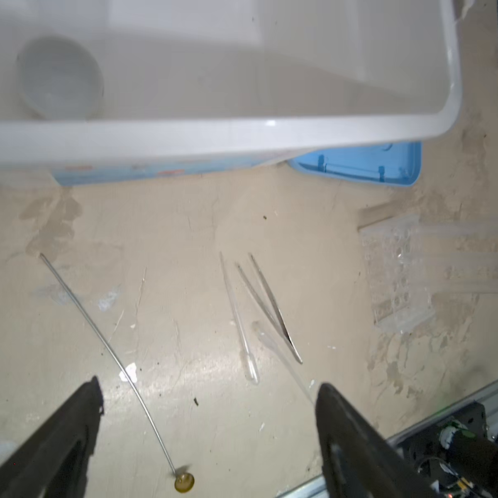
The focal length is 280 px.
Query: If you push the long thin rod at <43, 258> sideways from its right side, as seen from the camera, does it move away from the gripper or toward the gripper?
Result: Away from the gripper.
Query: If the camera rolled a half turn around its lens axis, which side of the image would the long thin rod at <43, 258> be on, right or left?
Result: Right.
